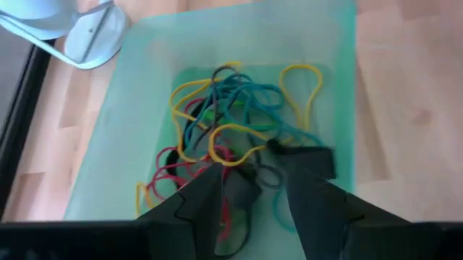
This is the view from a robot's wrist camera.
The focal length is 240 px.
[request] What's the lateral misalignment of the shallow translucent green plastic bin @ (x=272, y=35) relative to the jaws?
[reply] 2.7 centimetres right
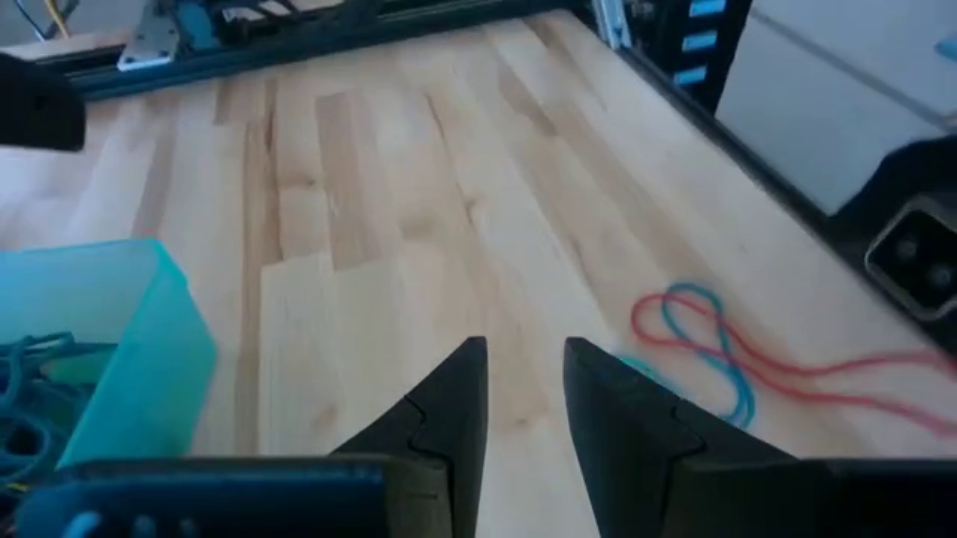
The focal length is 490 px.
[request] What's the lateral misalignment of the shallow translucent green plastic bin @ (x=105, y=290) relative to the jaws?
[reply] 19.3 centimetres left
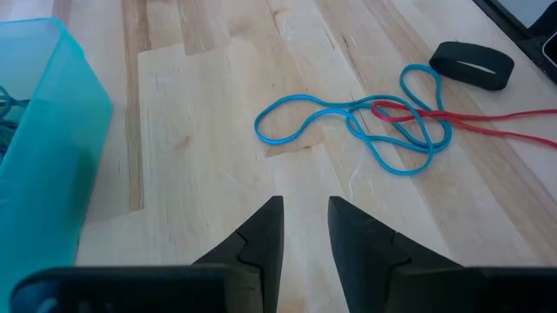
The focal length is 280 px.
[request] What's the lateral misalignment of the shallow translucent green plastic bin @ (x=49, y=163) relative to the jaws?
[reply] 14.2 centimetres left
